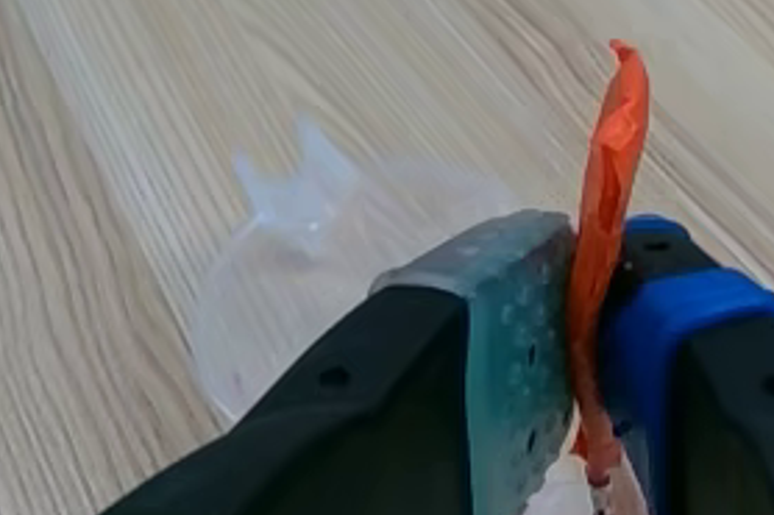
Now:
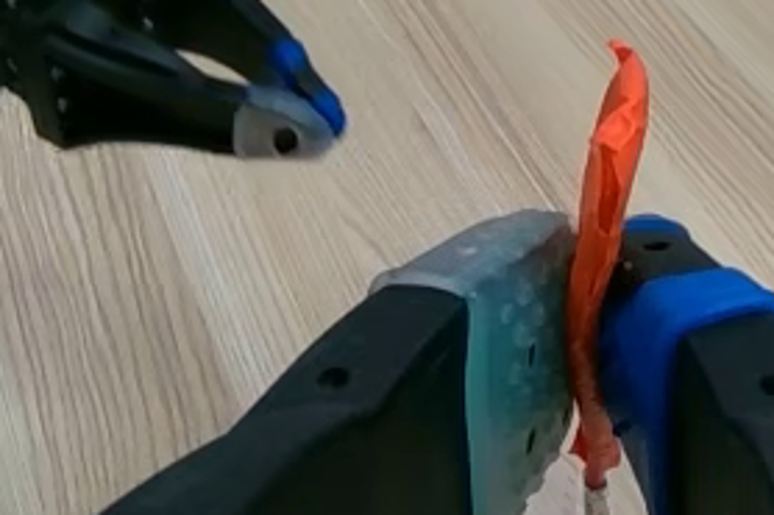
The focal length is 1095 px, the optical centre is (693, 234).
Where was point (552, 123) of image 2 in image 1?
out of view
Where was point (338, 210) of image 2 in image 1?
[239, 18]
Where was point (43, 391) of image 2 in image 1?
out of view
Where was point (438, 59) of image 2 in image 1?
out of view
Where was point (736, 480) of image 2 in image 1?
on the gripper
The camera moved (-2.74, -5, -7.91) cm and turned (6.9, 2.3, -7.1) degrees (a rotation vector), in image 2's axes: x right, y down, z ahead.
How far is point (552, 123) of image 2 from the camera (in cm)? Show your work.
Match in image 1: out of view, so can't triangulate
Estimated depth ≈ 61.7 cm
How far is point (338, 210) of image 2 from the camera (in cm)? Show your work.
Match in image 1: (239, 18)
Lens distortion: small
With the camera's turn undone = (239, 18) rotated by (-6.9, -2.3, 7.1) degrees = (218, 93)
Shift in x = 218 - 338 = -120 px
Pixels from centre = 218 - 693 = -475 px
Depth = (focal length * move right - pixels from centre * move ahead) / shift = (1095 * (-2.74) - (-475) * (-7.91)) / (-120) = (-3000.3 - 3757.25) / (-120) = -6757.55 / (-120) = 56.3 cm
